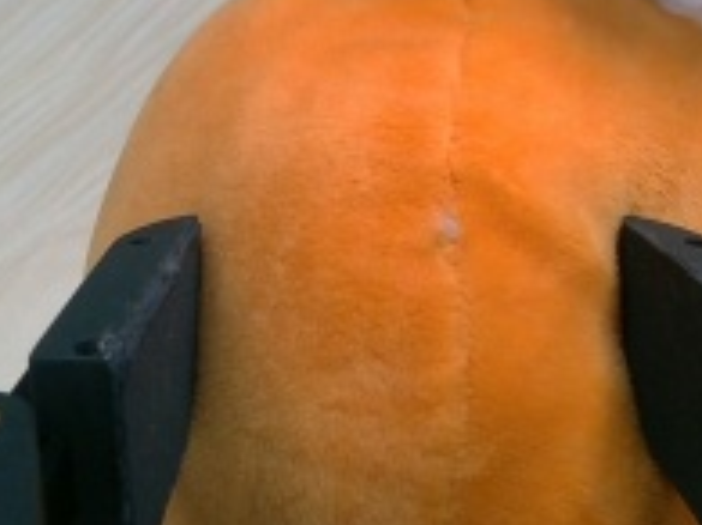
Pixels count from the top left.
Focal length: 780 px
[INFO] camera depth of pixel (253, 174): 3.5 inches
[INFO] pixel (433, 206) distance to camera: 3.3 inches
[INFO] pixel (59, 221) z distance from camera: 8.5 inches
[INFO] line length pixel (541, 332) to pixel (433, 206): 0.7 inches
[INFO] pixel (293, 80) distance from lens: 3.7 inches
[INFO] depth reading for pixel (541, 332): 3.3 inches
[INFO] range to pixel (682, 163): 3.9 inches
